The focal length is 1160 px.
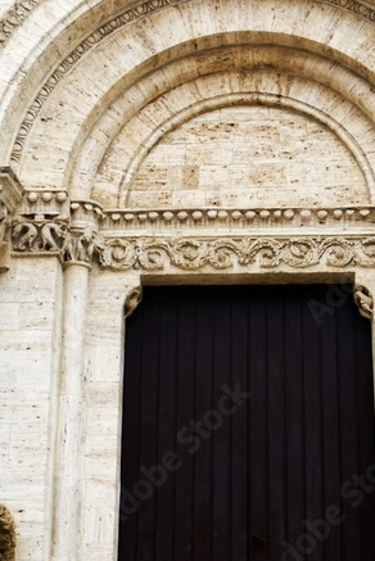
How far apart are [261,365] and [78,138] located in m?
2.72

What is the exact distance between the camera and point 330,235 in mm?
10783

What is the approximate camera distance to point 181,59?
11351 millimetres

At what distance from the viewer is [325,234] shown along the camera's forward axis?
35.4 ft

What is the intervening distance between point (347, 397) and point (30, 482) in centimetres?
301

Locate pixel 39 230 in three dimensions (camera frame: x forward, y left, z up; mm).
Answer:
(10511, 1335, 451)

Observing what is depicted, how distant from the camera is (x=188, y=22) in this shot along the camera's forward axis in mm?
11189

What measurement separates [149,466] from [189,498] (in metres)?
0.47

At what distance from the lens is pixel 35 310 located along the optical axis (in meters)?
10.2

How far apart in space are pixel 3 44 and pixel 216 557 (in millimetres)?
5003

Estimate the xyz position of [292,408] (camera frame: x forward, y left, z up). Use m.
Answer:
(10.68, -0.97, -1.19)

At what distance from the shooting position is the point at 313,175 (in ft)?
36.5

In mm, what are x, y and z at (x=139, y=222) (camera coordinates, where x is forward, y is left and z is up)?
(11033, 455, 548)

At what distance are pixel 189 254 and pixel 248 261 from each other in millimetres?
559

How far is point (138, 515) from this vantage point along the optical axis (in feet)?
34.4

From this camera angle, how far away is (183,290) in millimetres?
11150

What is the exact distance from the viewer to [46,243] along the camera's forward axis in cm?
1044

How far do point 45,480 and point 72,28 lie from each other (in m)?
4.12
